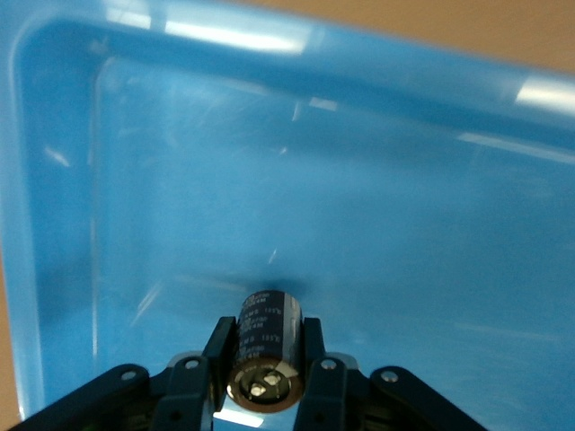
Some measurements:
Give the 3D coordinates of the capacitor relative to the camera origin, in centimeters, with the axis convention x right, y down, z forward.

(-0.8, 4.8, 12.5)

